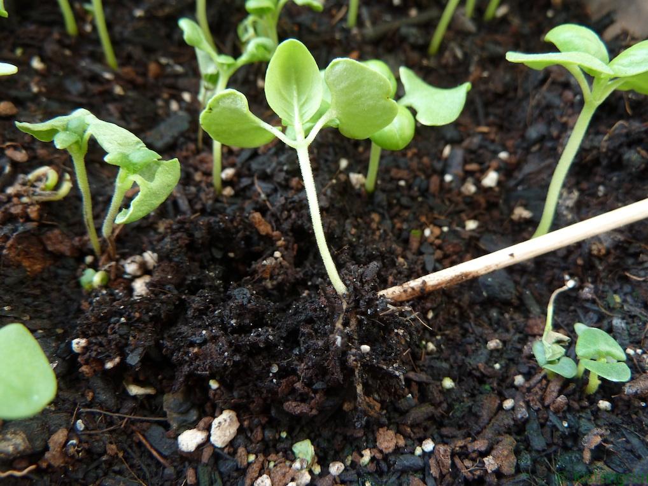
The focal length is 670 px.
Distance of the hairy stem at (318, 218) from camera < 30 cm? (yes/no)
yes
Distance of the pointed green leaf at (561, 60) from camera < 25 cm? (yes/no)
yes
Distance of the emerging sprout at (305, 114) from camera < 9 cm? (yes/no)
no
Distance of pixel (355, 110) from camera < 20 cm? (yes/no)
yes
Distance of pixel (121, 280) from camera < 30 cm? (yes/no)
yes
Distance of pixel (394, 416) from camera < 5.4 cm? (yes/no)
no
